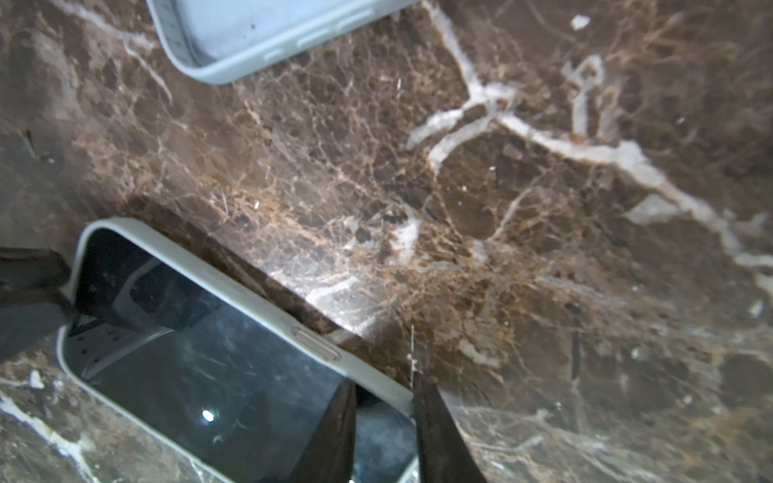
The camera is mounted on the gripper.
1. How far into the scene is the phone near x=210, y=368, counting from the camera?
About 105 millimetres
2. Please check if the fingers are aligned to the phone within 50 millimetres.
Nope
